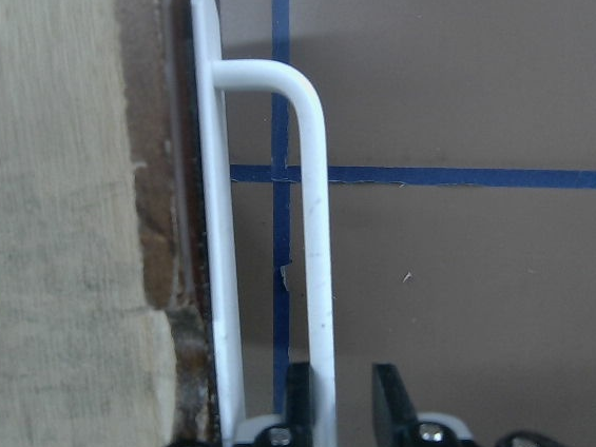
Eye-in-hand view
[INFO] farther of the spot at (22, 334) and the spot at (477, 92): spot at (477, 92)
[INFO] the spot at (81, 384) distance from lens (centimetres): 16.3
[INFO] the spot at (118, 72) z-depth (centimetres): 13.6
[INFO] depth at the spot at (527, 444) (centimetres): 10.4
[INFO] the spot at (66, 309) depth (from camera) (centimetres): 15.8
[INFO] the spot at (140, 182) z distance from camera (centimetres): 14.1
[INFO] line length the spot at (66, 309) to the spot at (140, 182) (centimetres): 5.2
